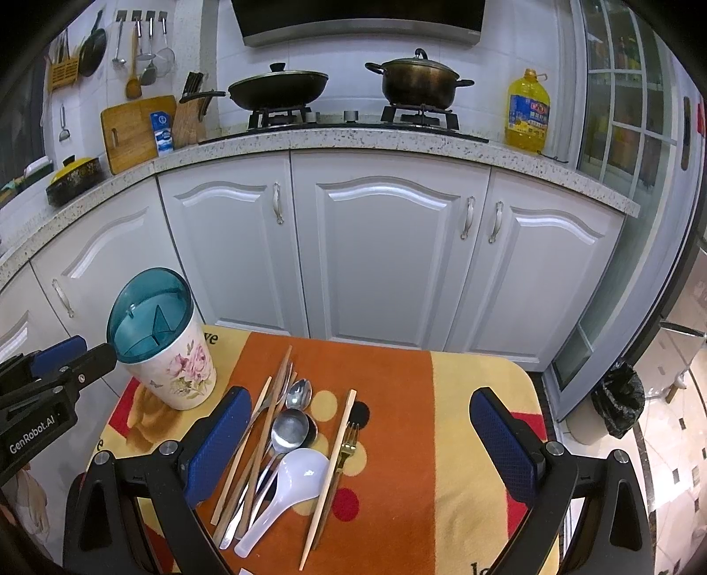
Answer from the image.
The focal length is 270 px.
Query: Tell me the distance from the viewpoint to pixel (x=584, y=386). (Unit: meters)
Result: Roughly 0.64 m
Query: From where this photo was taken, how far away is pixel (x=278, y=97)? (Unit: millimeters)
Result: Roughly 593 mm
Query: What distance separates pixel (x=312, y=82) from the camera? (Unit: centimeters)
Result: Roughly 57 cm
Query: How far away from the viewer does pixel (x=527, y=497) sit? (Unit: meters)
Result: Roughly 0.06 m
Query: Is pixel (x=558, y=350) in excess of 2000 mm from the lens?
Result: No
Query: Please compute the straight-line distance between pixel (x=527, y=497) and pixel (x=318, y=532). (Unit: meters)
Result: Roughly 0.22 m
